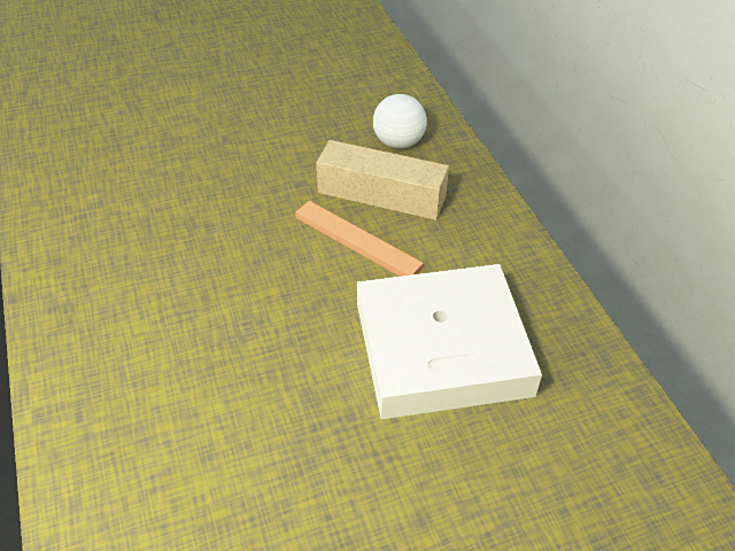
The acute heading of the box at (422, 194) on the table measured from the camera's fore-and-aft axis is 72 deg.
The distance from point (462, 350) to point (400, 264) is 12.6cm.
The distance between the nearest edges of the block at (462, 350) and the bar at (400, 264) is 1.9cm.
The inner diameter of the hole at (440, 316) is 1.3cm.
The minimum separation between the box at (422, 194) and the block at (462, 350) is 9.3cm.
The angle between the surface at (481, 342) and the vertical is 90 deg.
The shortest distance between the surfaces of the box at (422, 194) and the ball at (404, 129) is 3.8cm.
